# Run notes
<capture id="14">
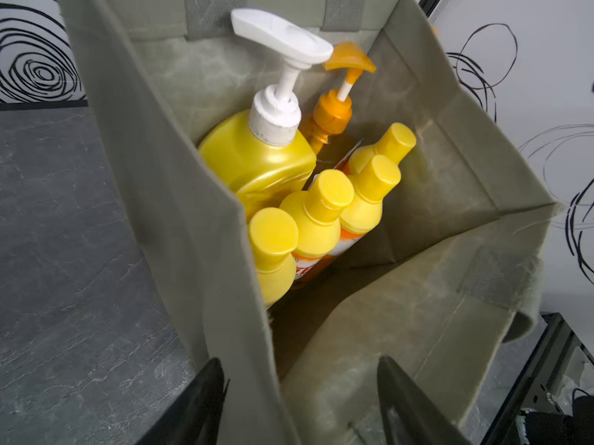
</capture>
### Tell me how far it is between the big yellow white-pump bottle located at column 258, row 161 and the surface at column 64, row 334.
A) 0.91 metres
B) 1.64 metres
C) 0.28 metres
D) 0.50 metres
C

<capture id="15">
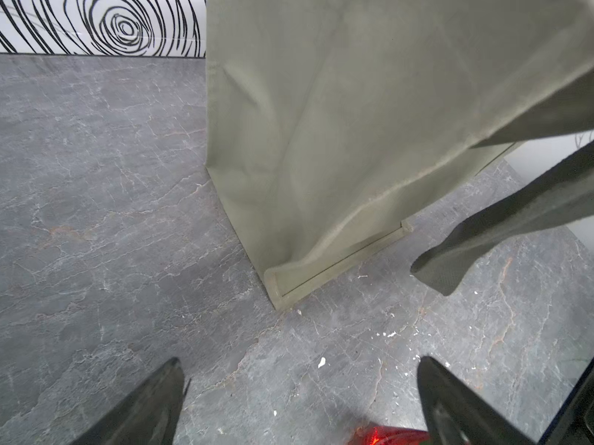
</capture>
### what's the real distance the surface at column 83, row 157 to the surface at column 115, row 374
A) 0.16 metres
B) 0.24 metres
B

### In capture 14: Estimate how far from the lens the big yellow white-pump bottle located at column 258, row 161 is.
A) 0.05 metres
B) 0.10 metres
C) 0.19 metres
C

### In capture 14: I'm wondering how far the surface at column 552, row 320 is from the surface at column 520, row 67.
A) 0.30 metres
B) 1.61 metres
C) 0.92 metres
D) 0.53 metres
D

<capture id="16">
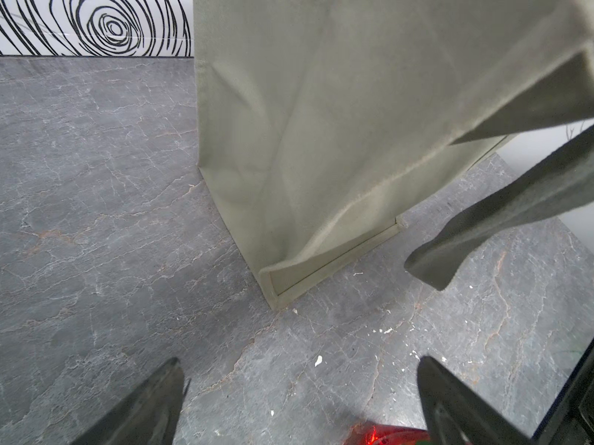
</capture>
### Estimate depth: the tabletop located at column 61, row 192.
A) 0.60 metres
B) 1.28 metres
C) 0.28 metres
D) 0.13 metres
C

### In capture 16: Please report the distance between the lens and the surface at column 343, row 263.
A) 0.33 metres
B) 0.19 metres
A

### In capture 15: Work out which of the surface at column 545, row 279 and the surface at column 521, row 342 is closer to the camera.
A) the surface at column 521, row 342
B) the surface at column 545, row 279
A

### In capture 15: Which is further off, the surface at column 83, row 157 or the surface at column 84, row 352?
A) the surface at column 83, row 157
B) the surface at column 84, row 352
A

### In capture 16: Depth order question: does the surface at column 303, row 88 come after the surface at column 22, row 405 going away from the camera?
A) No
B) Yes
A

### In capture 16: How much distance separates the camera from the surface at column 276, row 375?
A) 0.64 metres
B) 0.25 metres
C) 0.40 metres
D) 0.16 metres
B

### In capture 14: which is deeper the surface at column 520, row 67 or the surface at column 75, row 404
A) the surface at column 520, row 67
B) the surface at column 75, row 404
A

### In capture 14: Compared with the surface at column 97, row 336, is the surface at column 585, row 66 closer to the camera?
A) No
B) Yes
A

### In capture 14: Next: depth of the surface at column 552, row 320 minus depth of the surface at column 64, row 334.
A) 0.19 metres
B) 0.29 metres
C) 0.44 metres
B

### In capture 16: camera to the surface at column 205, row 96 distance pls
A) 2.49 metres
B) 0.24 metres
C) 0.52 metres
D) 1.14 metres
B

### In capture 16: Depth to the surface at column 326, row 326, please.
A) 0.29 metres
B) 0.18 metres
A

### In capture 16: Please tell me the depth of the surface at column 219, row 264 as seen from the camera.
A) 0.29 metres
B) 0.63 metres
A

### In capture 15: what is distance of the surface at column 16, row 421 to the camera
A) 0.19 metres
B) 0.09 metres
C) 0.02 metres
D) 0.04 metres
A

